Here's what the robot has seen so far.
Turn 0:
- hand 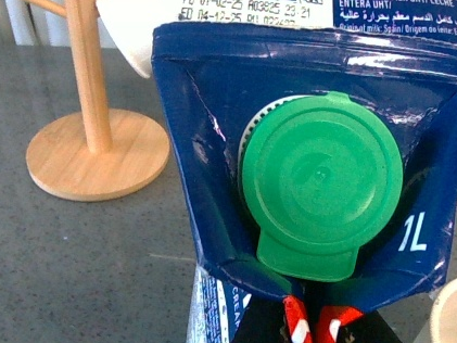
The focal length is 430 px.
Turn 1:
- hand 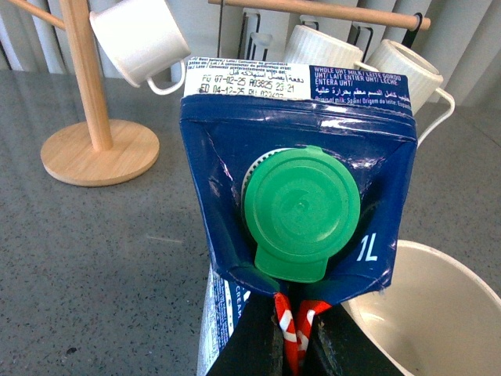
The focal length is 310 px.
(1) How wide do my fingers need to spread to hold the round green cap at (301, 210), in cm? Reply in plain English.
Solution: 2.9 cm, roughly.
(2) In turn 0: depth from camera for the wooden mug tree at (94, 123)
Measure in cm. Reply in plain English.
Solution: I'd say 37.6 cm.
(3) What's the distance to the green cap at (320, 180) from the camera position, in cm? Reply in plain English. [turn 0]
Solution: Estimated at 7.7 cm.
